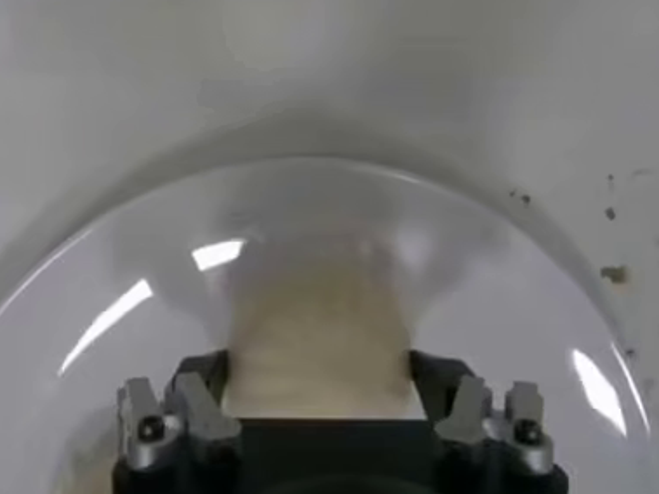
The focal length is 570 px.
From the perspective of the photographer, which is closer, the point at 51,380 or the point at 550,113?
the point at 51,380

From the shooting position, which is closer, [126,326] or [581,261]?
[126,326]

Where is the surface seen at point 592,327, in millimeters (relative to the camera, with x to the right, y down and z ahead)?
(120, 37, 270)

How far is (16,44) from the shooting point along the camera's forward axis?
238 mm

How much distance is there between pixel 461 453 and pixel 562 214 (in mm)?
165

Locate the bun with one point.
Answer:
(313, 334)

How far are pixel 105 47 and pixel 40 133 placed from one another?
0.047 m

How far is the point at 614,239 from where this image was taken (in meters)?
0.283

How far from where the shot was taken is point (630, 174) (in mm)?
285

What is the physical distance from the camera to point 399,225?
254 mm

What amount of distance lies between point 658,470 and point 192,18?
0.302 meters

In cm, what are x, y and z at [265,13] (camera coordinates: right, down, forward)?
(-3.0, -10.7, 25.6)

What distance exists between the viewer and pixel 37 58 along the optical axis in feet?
0.786

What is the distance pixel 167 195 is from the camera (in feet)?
0.752

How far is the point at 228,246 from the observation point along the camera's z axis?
0.788 ft

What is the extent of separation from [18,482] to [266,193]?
0.158 meters

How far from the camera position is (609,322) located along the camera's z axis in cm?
28.3
